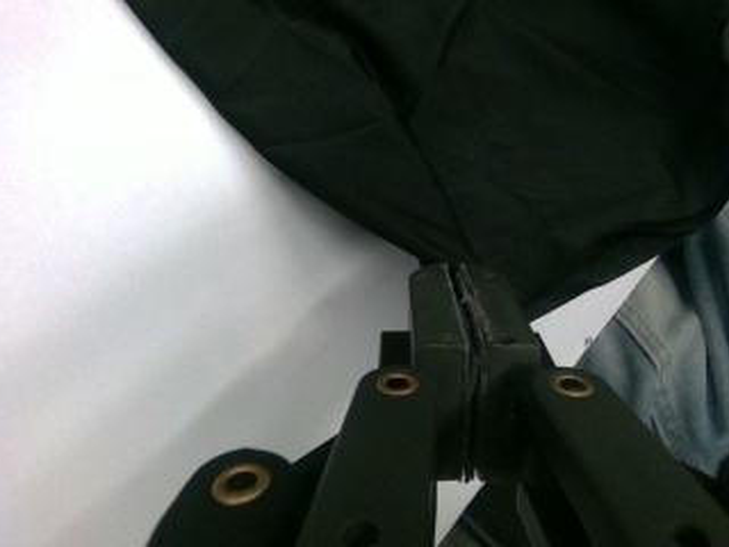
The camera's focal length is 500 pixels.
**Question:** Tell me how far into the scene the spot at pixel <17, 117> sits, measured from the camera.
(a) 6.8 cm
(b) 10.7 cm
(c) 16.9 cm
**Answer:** (c)

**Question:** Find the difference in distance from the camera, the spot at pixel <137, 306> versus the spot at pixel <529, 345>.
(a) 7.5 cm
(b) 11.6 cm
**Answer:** (a)

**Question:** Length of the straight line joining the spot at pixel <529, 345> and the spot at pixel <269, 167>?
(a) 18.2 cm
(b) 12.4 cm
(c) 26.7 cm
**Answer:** (b)

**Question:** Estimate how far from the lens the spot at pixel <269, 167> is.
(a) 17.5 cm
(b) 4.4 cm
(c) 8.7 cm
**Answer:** (a)

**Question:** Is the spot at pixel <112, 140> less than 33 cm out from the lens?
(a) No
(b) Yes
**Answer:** (b)

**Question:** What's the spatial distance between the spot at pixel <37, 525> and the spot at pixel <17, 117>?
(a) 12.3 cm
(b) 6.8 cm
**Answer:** (a)

